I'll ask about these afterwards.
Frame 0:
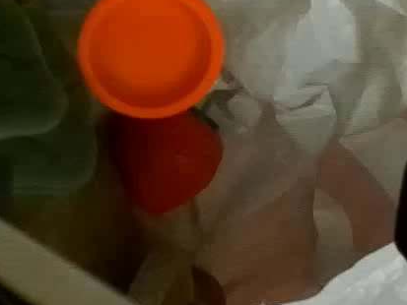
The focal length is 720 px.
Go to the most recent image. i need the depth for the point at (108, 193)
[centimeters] roughly 30.5 cm
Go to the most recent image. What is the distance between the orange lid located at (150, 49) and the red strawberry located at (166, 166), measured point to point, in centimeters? roughly 6.1 cm
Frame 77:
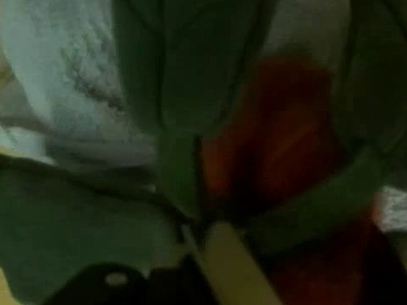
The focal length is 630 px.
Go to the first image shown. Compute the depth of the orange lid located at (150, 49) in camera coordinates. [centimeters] roughly 25.5 cm
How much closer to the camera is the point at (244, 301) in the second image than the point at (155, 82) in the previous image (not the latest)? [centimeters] 15.7 cm
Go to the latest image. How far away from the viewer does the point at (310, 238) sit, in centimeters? roughly 13.2 cm
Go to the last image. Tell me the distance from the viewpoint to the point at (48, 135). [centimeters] roughly 23.3 cm
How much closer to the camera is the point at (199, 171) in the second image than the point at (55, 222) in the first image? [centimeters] 15.6 cm
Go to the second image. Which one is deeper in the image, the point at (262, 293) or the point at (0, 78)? the point at (0, 78)
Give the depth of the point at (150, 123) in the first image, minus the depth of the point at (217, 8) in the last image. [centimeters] 16.4 cm
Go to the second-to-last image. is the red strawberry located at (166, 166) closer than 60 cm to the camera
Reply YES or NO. YES
